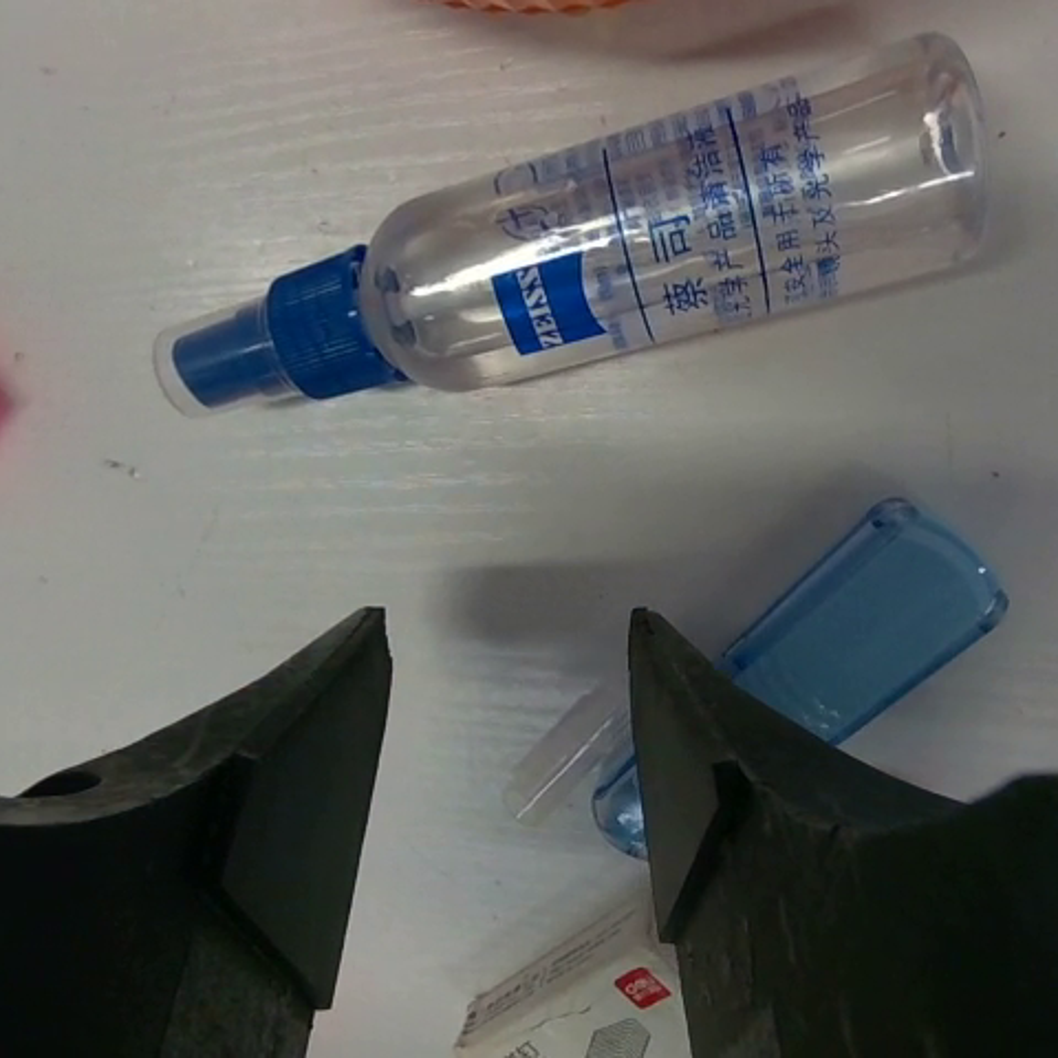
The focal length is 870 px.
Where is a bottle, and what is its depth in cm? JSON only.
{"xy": [796, 192], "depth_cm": 11.7}
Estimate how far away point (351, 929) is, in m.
0.193
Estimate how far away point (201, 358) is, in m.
0.146
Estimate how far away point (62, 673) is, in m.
0.194
